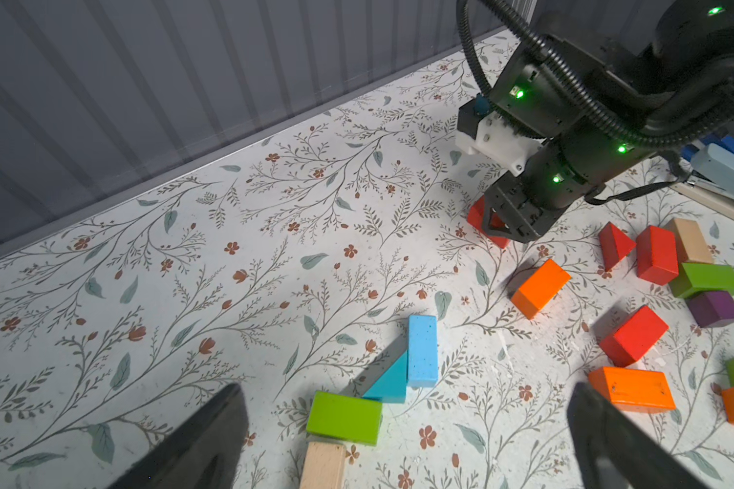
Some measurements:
- How far forward along the gripper's axis does the green block @ <345, 417> sit relative to the gripper's fingertips? A rough figure will do.
- Roughly 4 in
- Is the green block @ <345, 417> left or right of the gripper, and by how much? A rough figure will do.
- 2 in to the left
- What three-part shift, in the hand's frame, reaches the tan block @ <322, 474>? A rough figure will do.
- 3 in to the left, then 8 in down, then 3 in forward
- How far in the gripper's pointing direction does the teal wedge lie beyond the fingertips? A rough figure will do.
- Roughly 5 in
- Tell me whether the hand should shift up or down, as the wrist camera sees it, to point at the green block @ <345, 417>.
- Down
- What is the fingertip distance to the blue block @ <422, 348>? A rough figure will do.
- Roughly 9 in
